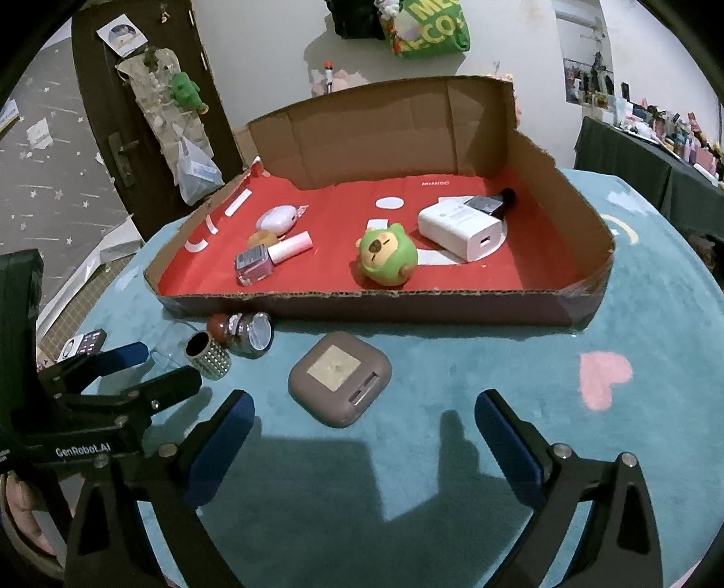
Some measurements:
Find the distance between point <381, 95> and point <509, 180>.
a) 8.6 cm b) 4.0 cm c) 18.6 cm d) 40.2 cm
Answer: c
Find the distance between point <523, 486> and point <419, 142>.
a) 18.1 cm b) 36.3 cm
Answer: b
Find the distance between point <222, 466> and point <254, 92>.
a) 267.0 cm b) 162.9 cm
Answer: b
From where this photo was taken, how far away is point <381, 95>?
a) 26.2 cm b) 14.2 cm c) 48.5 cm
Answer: a
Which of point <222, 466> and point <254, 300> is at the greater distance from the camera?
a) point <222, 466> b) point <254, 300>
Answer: b
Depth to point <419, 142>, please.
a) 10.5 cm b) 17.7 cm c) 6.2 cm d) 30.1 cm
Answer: d
